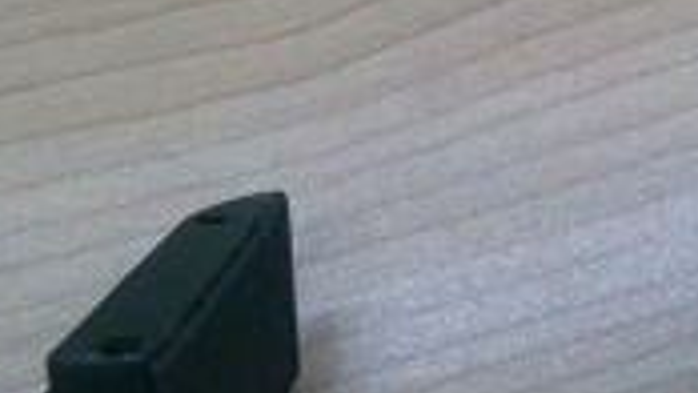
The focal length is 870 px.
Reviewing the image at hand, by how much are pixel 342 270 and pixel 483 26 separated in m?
0.045

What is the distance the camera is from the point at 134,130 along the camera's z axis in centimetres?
12.8

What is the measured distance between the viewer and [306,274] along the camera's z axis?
0.376 feet

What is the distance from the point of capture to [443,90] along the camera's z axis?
4.96 inches

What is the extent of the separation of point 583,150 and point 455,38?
27 mm

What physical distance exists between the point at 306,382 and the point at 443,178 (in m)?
0.033

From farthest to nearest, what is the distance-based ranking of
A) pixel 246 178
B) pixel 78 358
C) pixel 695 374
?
pixel 246 178
pixel 695 374
pixel 78 358

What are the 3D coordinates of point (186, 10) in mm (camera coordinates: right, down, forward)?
(-24, -28, 139)

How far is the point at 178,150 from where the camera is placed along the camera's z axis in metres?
0.126

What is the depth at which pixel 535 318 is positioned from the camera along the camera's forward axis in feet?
0.350

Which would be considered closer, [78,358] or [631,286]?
[78,358]

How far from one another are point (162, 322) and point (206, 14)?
7.7 cm

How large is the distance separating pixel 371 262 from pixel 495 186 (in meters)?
0.020

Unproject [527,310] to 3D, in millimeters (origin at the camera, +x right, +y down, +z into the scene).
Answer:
(23, 14, 108)

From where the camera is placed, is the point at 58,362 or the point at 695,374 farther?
the point at 695,374

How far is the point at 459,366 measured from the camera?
105 millimetres

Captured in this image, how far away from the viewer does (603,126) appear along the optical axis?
4.70 inches

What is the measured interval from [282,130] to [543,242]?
40mm

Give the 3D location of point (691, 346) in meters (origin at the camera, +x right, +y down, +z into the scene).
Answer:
(0.042, 0.019, 0.102)

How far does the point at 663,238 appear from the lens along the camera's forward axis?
11.0 centimetres

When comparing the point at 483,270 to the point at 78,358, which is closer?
the point at 78,358

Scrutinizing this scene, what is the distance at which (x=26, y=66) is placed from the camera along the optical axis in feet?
0.447

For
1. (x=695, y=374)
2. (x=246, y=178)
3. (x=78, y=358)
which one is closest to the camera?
(x=78, y=358)
